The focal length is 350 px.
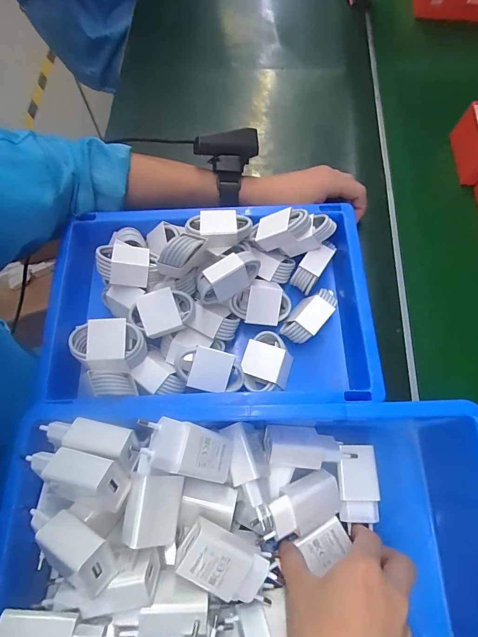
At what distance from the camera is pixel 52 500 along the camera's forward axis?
0.898 feet

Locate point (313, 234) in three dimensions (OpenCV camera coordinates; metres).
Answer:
(0.074, -0.084, 0.349)

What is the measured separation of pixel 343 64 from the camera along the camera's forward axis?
1.821 feet

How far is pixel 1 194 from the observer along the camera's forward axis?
0.911ft

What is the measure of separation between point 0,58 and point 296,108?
47.44 inches

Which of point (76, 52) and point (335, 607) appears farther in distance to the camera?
point (76, 52)

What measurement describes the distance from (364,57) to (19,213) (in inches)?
20.85

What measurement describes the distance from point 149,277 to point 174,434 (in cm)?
16.7

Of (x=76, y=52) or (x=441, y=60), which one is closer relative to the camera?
(x=441, y=60)

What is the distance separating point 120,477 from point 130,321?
0.138m

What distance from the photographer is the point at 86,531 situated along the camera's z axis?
233 mm

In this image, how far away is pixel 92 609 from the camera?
0.236m

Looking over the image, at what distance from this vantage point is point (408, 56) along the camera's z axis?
0.650 m

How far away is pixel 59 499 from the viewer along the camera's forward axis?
276mm

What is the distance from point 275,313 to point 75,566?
10.12 inches

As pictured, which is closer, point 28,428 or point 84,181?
point 28,428

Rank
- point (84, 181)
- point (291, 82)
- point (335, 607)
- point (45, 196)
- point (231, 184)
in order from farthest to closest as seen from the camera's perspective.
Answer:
point (291, 82), point (231, 184), point (84, 181), point (45, 196), point (335, 607)

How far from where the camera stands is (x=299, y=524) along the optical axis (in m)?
0.297

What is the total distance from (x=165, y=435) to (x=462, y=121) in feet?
1.735

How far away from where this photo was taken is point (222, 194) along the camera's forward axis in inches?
16.05

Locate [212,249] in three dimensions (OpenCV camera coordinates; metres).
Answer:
(-0.027, -0.069, 0.354)

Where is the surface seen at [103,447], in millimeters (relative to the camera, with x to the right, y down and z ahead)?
(-96, 92, 250)

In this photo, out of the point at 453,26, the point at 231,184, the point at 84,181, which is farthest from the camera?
the point at 453,26
